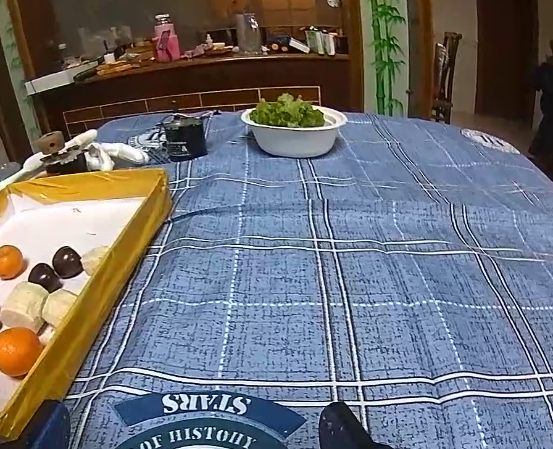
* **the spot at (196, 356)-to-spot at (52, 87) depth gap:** 961 mm
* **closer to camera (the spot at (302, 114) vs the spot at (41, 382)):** the spot at (41, 382)
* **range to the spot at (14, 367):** 182 mm
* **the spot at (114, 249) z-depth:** 260 mm
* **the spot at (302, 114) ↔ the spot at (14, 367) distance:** 493 mm
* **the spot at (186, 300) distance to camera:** 264 mm
